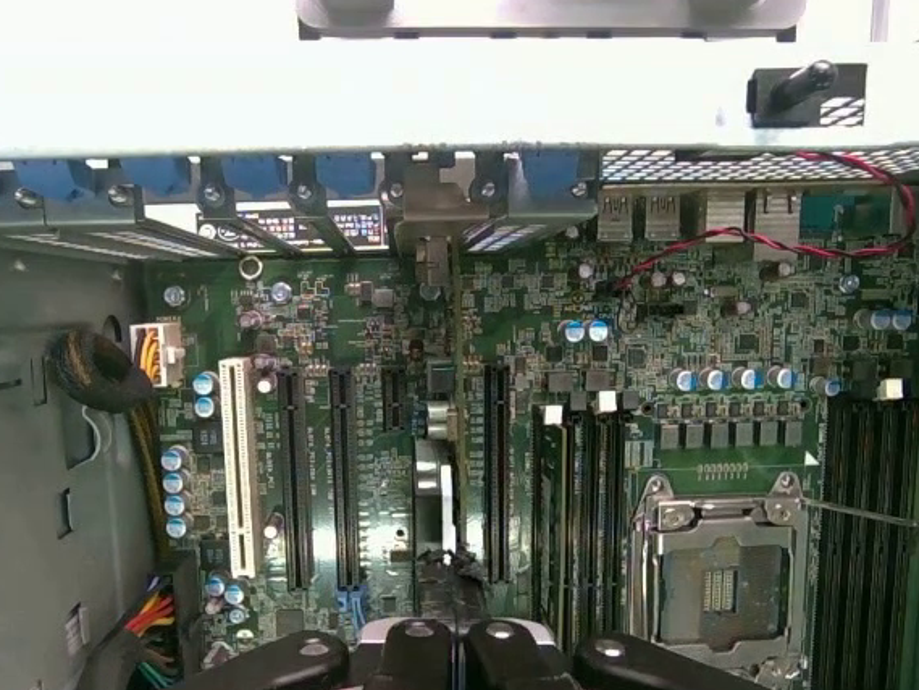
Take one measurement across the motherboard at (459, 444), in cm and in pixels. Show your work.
True span: about 31.4 cm
Edge pixels: (161, 424), (917, 475)
Span in the image = sqrt((917 - 161)^2 + (475 - 424)^2) = 758 px
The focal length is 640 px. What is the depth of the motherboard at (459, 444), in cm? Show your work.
Distance from the camera = focal length * true span / span in the image = 640 * 31.4 / 758 = 26.5 cm
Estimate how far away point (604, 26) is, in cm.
25.8
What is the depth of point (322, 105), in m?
0.098
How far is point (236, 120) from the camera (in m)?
0.098
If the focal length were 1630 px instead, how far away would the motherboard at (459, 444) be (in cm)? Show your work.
Distance from the camera = focal length * true span / span in the image = 1630 * 31.4 / 758 = 67.5 cm
